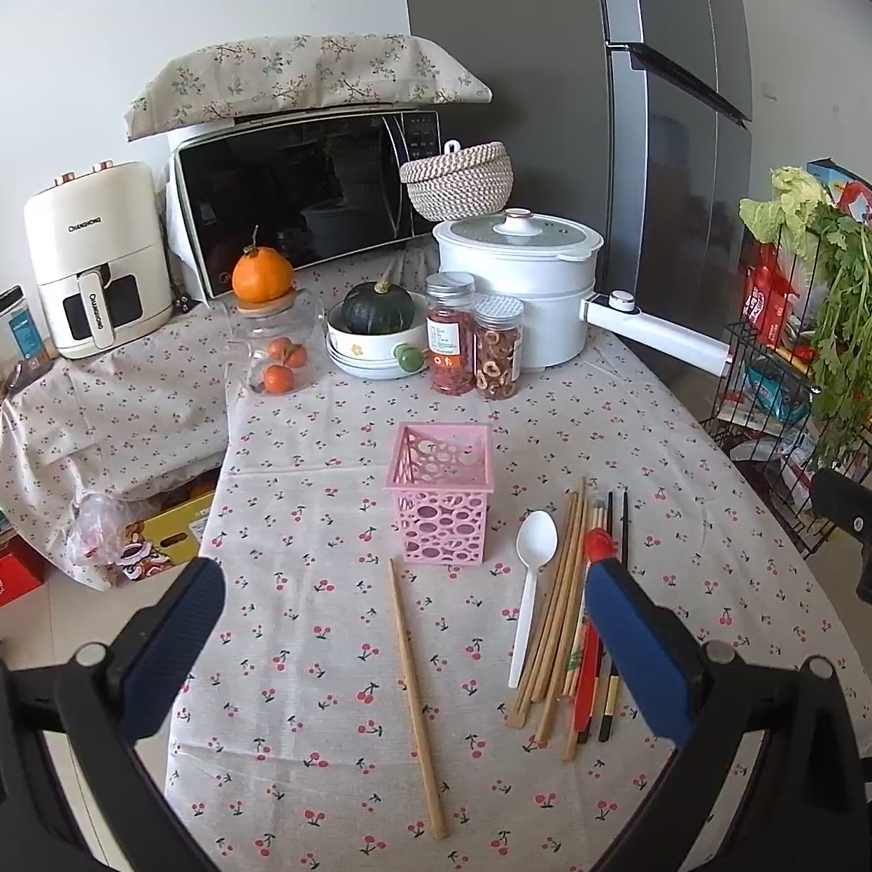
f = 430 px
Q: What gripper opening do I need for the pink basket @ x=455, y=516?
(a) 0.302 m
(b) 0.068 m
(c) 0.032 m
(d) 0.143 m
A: b
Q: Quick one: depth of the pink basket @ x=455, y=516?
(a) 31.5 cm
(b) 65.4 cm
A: a
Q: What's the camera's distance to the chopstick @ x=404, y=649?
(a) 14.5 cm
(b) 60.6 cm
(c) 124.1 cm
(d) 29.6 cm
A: d
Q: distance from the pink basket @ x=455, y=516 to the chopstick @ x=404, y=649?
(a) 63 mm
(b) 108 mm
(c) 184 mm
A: b
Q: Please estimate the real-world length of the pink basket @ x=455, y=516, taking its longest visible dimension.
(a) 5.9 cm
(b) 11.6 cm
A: b
